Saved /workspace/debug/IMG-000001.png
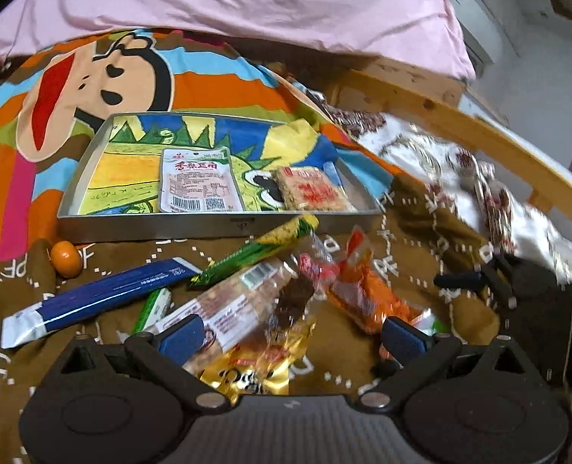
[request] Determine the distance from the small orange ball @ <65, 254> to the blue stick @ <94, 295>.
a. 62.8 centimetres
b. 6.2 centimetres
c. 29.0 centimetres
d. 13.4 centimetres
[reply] b
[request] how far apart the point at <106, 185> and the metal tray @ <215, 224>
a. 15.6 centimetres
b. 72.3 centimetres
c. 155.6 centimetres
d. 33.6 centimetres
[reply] a
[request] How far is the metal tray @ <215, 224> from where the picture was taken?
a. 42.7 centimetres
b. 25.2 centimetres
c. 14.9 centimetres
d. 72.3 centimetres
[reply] b
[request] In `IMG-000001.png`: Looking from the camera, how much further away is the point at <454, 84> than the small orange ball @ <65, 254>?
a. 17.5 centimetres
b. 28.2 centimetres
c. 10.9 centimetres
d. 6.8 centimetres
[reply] b
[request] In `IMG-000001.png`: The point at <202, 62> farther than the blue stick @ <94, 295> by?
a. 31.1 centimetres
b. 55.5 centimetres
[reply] a
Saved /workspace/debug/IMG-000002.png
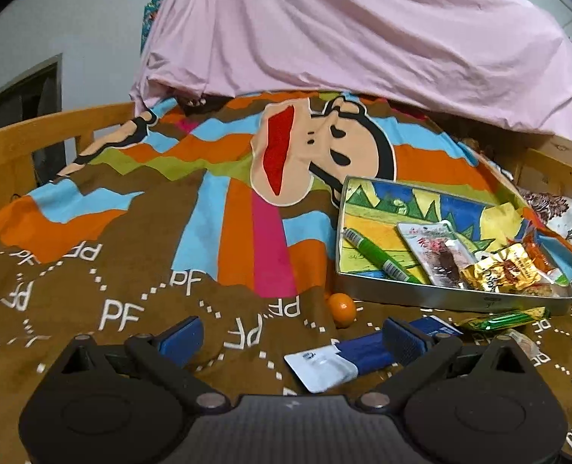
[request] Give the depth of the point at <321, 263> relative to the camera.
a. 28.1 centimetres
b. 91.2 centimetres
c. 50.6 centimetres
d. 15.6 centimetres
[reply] a
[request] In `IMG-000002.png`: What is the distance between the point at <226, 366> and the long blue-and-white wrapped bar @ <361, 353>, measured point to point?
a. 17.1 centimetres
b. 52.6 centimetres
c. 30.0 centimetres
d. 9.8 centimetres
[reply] d
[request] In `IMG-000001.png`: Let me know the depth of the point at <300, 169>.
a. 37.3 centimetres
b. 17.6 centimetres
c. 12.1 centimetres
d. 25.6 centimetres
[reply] a
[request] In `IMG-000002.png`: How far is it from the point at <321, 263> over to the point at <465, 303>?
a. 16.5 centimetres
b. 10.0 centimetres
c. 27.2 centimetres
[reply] a
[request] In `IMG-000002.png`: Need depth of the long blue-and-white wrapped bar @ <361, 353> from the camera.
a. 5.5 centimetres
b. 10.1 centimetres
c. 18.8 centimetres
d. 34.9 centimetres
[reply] c
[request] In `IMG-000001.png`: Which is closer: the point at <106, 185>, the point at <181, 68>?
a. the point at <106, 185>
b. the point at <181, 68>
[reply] a
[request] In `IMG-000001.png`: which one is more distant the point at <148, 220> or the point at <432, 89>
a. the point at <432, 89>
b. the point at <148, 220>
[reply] a
